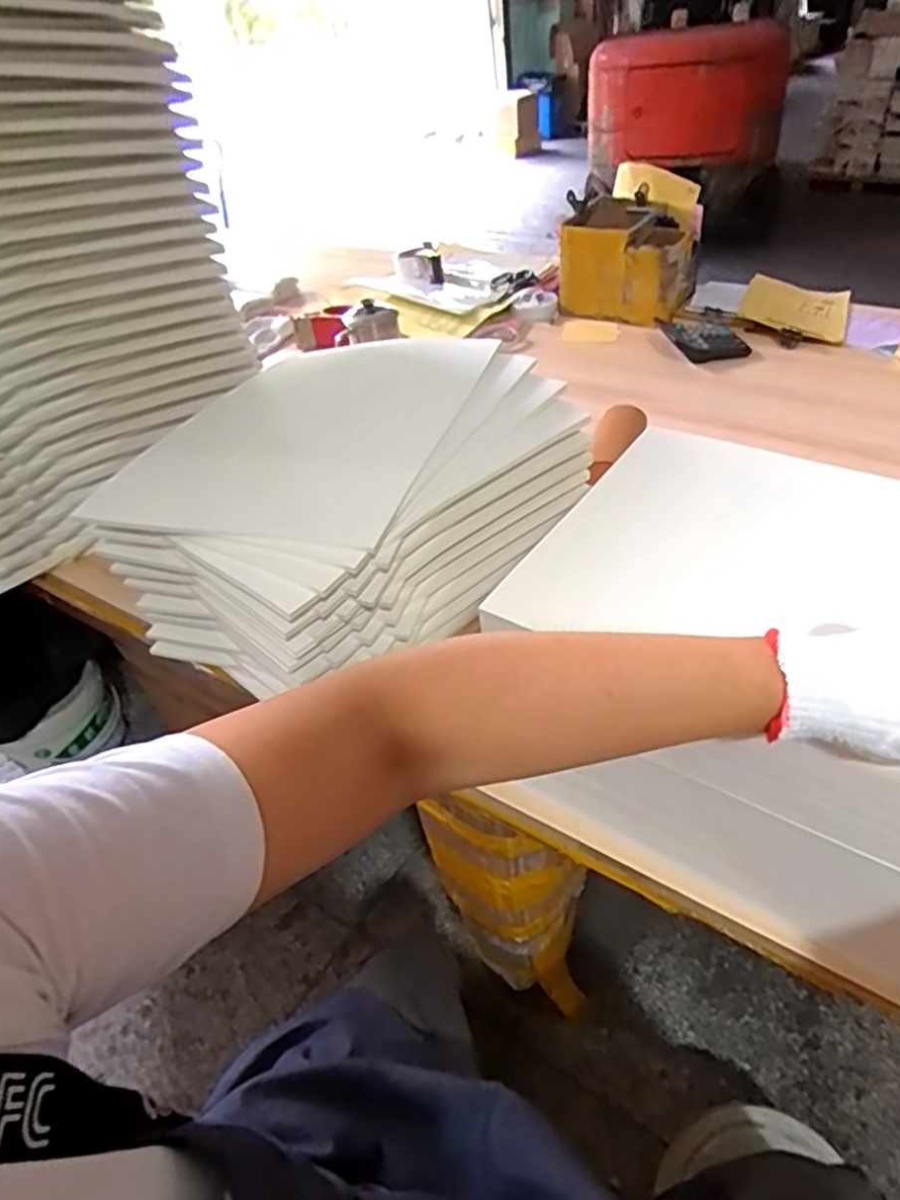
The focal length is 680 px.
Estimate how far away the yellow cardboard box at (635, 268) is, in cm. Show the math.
Edge pixels: (559, 261), (694, 261)
Real span: about 25.5 cm
Span in the image = 694 - 559 = 135 px
Depth = focal length * real span / span in the image = 680 * 25.5 / 135 = 128.4 cm
